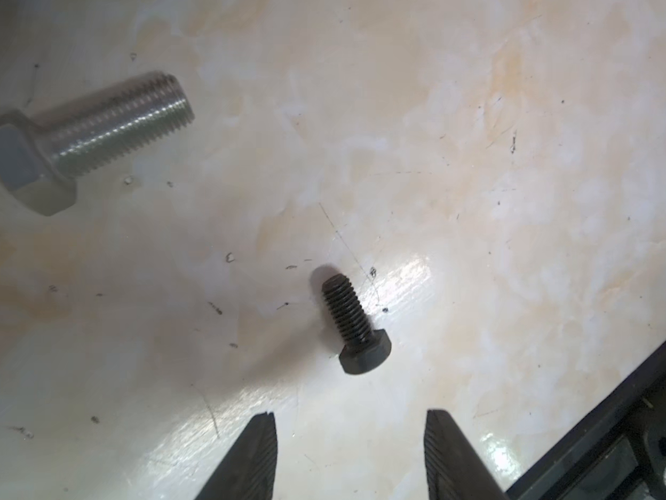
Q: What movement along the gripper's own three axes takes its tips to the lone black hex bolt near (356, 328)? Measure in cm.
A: right by 0.5 / up by 0.1 / forward by 4.1
